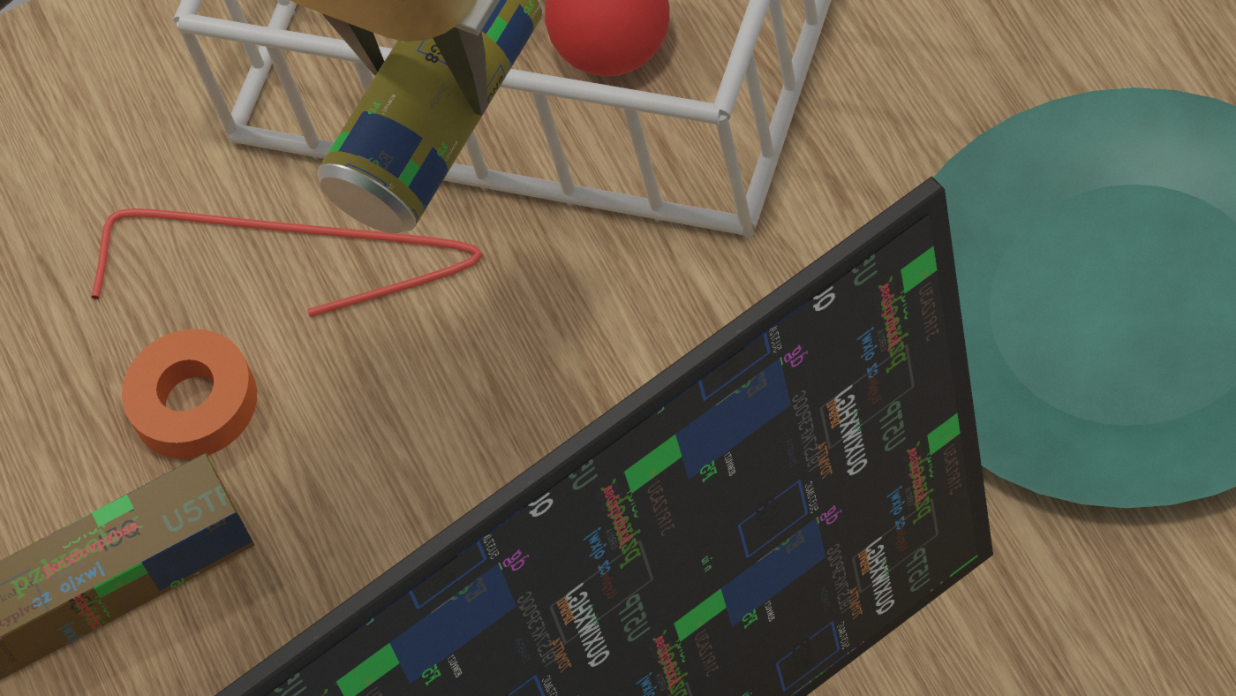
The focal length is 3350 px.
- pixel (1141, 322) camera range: 1.76 metres
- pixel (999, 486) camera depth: 1.73 metres
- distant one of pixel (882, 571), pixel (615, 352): pixel (615, 352)
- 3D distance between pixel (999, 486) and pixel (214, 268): 0.46 metres
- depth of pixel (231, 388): 1.81 metres
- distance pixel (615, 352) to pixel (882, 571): 0.34 metres
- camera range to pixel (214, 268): 1.87 metres
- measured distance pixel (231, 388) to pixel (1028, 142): 0.45 metres
